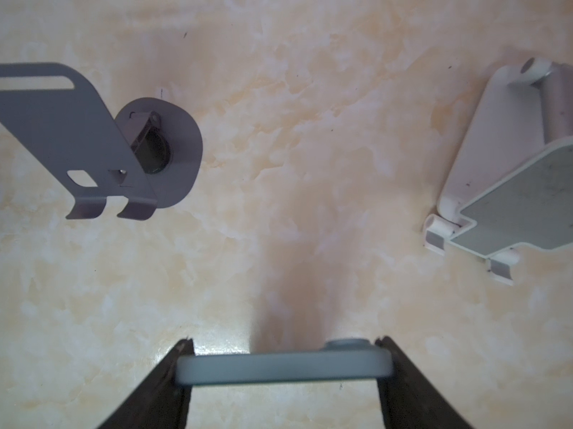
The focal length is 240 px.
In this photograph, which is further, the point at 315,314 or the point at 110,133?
the point at 315,314

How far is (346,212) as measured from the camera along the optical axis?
19.3 centimetres

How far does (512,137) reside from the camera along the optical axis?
0.564 feet

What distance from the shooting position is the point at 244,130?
7.68 inches

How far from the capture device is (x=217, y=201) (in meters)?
0.199

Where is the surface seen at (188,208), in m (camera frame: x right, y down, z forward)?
(-0.083, -0.005, 0.201)

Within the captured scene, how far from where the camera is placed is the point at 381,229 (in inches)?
7.56

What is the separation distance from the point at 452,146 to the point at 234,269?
193mm

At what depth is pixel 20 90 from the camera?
104 mm

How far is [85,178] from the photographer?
154mm

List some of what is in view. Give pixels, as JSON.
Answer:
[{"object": "white phone stand", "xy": [498, 167]}]

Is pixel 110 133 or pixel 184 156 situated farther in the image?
pixel 184 156

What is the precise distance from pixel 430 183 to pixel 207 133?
0.593 ft

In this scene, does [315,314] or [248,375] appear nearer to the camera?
[248,375]

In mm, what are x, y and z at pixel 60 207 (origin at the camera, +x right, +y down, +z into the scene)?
(-199, -6, 208)

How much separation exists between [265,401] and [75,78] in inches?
9.45

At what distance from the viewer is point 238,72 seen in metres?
0.193

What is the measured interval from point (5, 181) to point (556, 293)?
46.5cm
